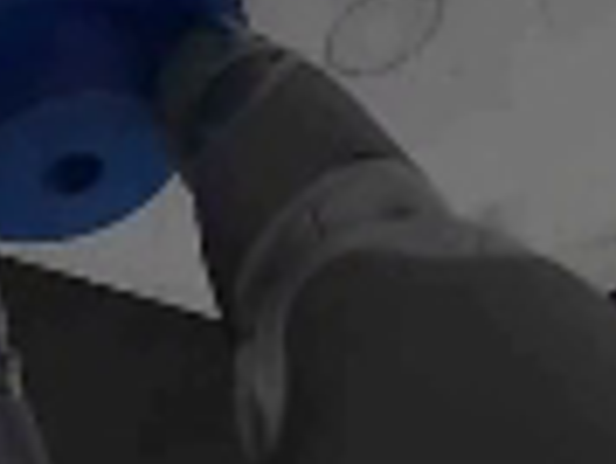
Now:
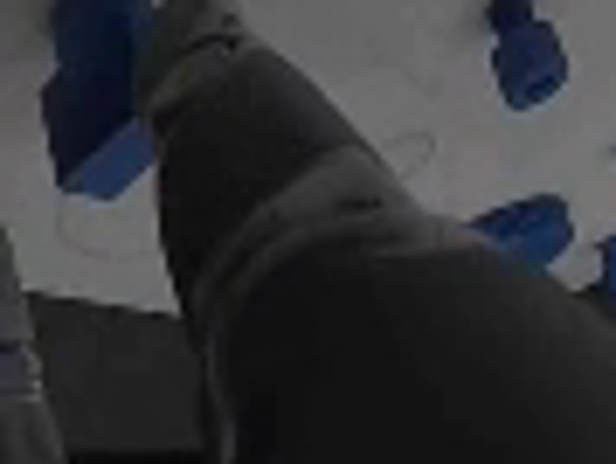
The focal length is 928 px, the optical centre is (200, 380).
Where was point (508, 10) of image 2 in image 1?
out of view
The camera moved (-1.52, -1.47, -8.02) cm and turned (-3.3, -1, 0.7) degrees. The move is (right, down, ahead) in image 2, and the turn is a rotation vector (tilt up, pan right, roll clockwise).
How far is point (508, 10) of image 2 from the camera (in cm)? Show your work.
In image 1: out of view, so can't triangulate
Depth ≈ 15.7 cm
